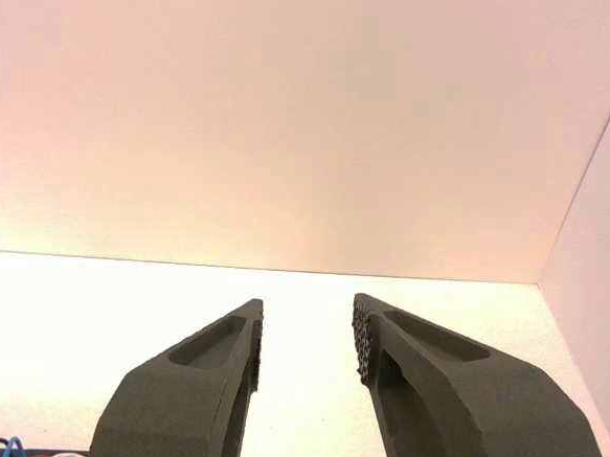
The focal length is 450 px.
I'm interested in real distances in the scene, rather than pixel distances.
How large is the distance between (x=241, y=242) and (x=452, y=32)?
347 mm

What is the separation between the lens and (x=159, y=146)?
20.56 inches

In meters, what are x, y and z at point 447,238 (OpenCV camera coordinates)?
(0.181, 0.014, 0.581)

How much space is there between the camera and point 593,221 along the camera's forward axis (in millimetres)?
510

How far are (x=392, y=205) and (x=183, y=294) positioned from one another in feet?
0.958

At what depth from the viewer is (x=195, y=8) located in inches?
17.21

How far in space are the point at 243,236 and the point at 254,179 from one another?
0.296 ft

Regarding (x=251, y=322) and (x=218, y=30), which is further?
(x=218, y=30)

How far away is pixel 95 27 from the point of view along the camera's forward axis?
44.8 centimetres

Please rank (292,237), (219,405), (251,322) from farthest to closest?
(292,237) > (251,322) > (219,405)

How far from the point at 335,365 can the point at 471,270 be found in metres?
0.240

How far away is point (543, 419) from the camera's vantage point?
0.073m

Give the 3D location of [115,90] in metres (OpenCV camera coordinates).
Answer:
(-0.211, -0.154, 0.485)

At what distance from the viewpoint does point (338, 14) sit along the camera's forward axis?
1.437 ft

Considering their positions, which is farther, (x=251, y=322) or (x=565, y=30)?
(x=565, y=30)

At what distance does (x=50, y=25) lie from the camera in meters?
0.449

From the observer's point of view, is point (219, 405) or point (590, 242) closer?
point (219, 405)

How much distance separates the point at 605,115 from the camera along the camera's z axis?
487 mm

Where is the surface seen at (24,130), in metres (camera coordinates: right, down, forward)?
(-0.338, -0.119, 0.516)

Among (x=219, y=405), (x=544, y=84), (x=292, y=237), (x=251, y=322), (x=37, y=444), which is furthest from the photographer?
(x=292, y=237)

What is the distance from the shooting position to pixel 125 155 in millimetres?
530

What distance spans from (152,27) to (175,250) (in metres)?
0.289

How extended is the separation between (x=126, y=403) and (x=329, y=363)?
0.451m
